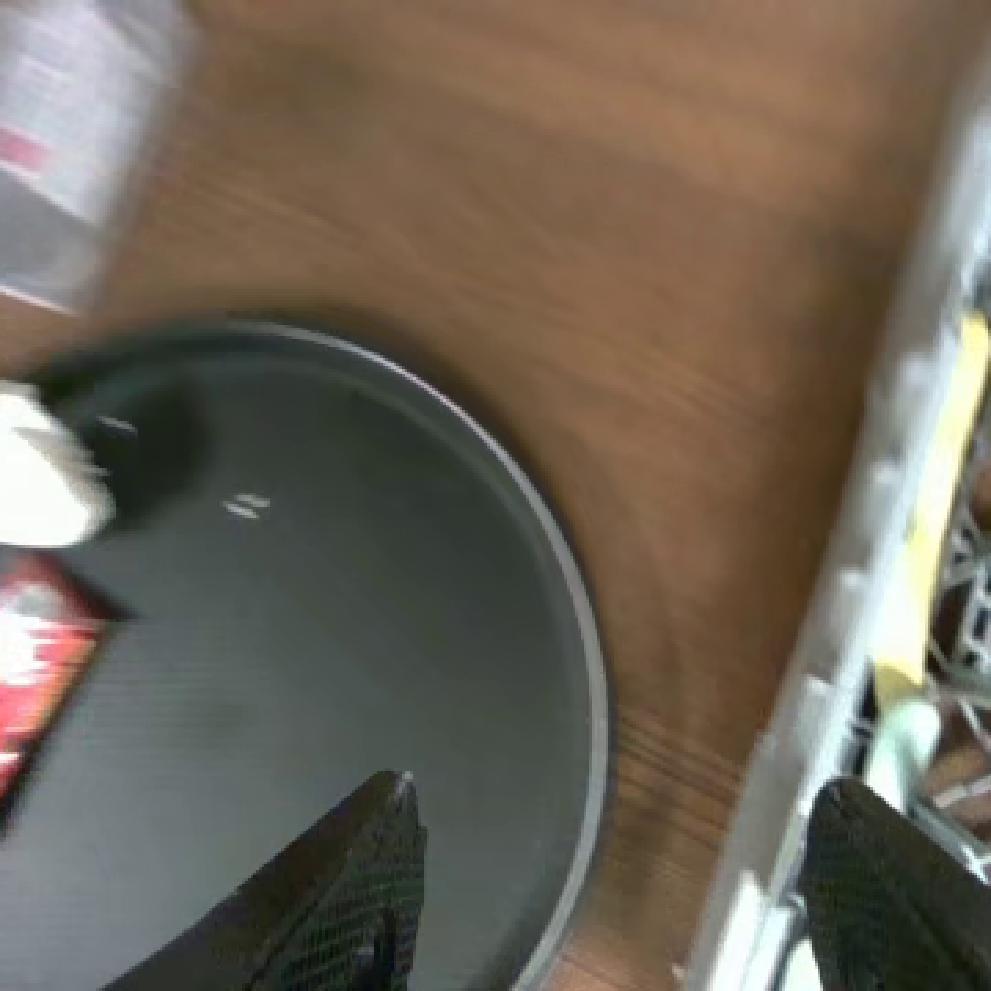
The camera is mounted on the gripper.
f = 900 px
In the photo, the red sachet at pixel (20, 648) is found to the left of the gripper.
With respect to the gripper tips, the lateral displacement of the white label at pixel (67, 119) is 24 centimeters to the left.
To line up with the round tray at pixel (331, 568), the gripper must shift left.
Along the gripper's pointing direction, the red sachet at pixel (20, 648) lies ahead of the fingertips by 26 centimeters.
